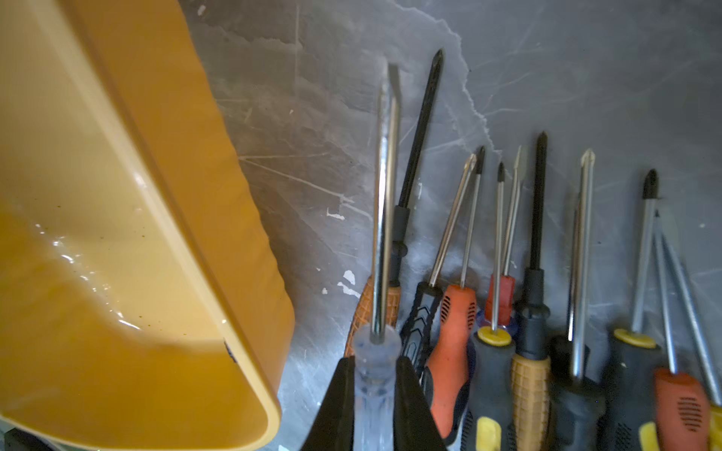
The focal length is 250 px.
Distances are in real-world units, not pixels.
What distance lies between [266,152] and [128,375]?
0.176 metres

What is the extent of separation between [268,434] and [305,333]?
64mm

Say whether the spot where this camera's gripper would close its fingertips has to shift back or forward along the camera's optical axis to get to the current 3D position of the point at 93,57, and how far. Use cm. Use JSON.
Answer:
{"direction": "back", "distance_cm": 3.6}

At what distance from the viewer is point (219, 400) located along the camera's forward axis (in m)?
0.169

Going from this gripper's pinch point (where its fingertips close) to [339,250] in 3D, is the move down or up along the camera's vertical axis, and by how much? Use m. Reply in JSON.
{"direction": "up", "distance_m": 0.036}

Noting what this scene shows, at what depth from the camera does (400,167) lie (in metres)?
0.151

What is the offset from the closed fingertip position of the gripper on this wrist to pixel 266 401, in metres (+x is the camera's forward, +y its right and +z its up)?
(0.016, -0.045, -0.021)

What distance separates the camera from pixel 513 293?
0.438 feet

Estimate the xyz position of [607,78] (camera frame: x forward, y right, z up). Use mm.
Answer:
(120, 114, 66)

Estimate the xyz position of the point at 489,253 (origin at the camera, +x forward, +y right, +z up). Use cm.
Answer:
(14.4, 6.9, -1.4)

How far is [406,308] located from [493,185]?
8.5cm

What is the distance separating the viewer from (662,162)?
0.119 m

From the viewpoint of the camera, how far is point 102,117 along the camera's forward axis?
0.062m

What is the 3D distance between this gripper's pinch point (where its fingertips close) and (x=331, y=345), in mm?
92

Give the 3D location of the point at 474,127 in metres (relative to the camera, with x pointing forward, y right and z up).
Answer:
(0.138, 0.059, 0.050)

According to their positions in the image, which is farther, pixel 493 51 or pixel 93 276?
pixel 93 276

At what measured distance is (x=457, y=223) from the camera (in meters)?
0.147

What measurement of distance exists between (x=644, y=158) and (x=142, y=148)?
20.0cm

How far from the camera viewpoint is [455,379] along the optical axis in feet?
0.447

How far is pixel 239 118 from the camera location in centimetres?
17.7

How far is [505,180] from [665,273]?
86mm

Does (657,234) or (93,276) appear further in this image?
(93,276)

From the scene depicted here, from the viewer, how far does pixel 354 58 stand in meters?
0.151

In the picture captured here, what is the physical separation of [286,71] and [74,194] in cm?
14.6

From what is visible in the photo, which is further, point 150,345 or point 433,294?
point 150,345
